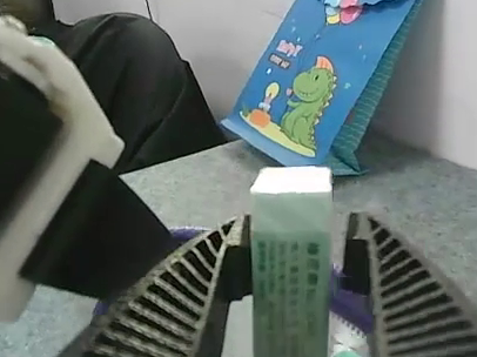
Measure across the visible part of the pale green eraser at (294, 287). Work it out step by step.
Real span ≈ 1.7 cm
Edges: (252, 287), (329, 287)
Span in pixels = 329 - 252 = 77 px
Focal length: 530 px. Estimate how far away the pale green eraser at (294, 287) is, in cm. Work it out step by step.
Distance = focal length × real span / span in pixels = 530 × 1.7 / 77 = 11.7 cm
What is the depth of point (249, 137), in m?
0.62
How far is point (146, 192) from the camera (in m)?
0.57
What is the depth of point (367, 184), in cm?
55.2
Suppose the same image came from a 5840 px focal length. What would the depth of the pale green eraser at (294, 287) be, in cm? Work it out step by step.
Distance = focal length × real span / span in pixels = 5840 × 1.7 / 77 = 128.9 cm
